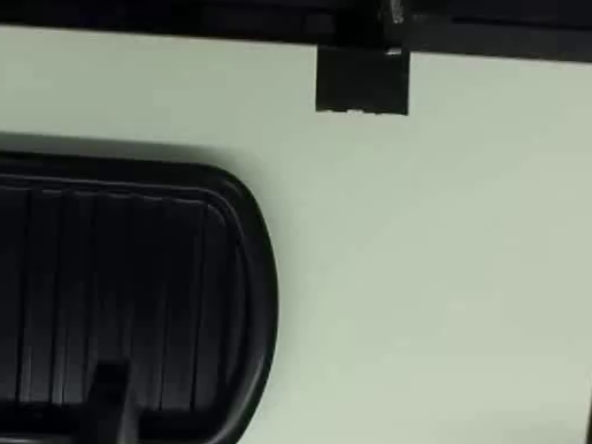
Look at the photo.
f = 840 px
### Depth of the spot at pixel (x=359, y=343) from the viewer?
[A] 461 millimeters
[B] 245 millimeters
[A]

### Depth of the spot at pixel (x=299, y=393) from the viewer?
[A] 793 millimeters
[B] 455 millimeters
[B]

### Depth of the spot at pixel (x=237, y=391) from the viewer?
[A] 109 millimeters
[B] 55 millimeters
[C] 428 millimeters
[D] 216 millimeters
[C]

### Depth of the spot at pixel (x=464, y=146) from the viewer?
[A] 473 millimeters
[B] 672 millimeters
[A]

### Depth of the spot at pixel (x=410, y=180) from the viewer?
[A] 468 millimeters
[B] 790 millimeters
[A]

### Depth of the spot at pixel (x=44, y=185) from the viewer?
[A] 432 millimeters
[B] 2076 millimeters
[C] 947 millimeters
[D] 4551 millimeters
[A]

